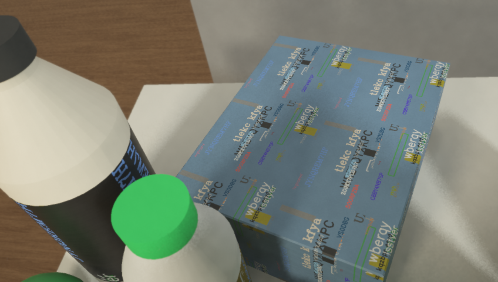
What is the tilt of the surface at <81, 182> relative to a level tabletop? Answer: 90 deg
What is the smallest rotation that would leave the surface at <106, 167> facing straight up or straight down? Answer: 90 deg
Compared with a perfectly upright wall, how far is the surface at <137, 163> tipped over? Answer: 0 deg
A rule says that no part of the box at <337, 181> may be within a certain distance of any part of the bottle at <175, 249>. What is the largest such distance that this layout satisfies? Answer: 10 millimeters
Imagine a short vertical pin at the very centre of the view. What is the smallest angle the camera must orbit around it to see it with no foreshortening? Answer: 47 deg
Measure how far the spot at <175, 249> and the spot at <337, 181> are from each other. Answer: 106 millimeters
